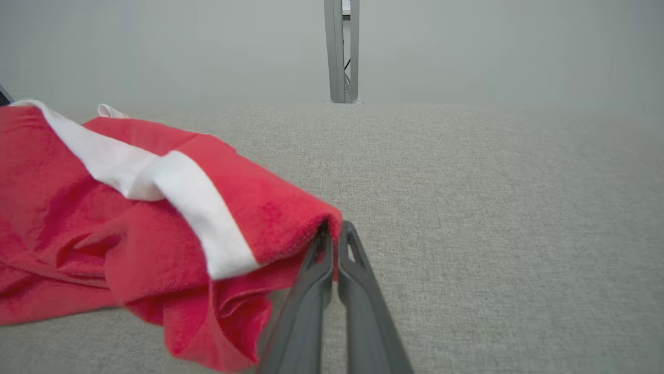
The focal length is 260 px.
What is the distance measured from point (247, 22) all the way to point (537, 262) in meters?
0.638

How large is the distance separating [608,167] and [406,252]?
0.733 ft

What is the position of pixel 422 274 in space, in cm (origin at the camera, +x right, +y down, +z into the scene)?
(5.5, 4.1, 15.2)

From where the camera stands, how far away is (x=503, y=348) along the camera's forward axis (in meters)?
0.124

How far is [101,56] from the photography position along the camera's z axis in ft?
2.003

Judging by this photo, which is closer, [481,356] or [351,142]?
[481,356]

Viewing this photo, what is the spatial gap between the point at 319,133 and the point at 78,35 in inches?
29.15

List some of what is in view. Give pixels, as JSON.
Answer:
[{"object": "garment", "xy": [129, 218]}]

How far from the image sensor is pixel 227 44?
0.565 m

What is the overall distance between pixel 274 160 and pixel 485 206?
0.181 meters

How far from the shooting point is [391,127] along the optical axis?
11.06 inches

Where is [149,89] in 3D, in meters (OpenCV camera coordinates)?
(-0.473, -0.307, 0.659)

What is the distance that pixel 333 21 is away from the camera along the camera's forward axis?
515 mm

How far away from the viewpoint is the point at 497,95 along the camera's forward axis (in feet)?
1.862

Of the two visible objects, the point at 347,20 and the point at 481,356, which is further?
the point at 347,20

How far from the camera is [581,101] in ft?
1.783

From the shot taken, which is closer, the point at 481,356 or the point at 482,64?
the point at 481,356

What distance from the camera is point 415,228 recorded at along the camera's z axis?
176mm
